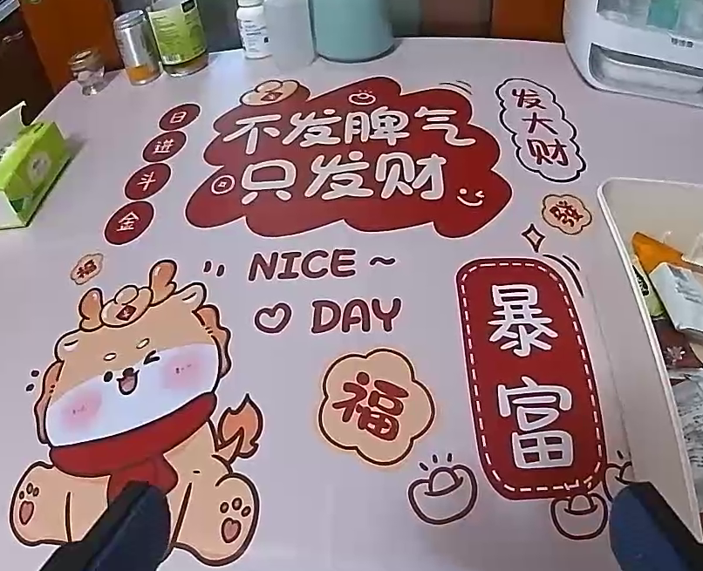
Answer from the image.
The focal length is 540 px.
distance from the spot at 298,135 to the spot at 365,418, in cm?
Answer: Approximately 35.5 cm
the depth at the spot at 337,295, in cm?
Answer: Approximately 43.3 cm
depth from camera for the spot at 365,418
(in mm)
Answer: Approximately 361 mm
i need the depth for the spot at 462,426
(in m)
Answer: Approximately 0.349 m
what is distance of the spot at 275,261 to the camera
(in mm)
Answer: Approximately 465 mm
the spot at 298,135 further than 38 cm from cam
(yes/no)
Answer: Yes
